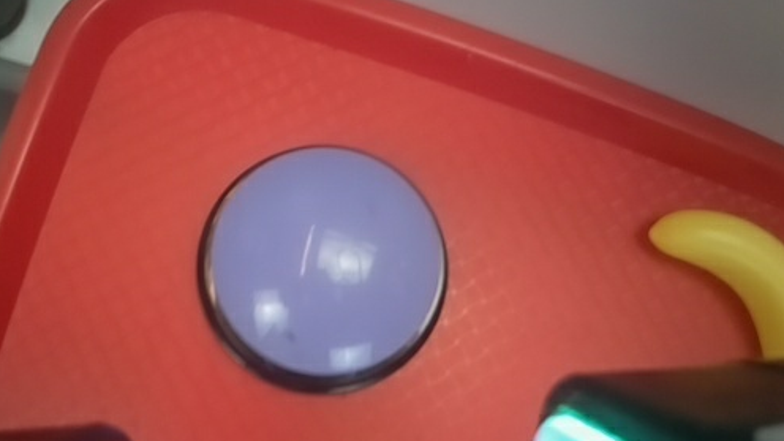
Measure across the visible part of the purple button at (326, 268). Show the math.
True size ≈ 7.4 cm
Edge pixels: (203, 268), (444, 268)
Apparent size = 444 - 203 = 241 px
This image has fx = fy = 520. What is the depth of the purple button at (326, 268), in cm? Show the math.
Distance = focal length × true size / apparent size = 520 × 7.4 / 241 = 16.0 cm
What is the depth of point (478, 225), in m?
0.194
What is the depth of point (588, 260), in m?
0.196
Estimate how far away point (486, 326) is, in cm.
19.0
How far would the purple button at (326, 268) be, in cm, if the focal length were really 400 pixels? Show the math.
Distance = focal length × true size / apparent size = 400 × 7.4 / 241 = 12.3 cm
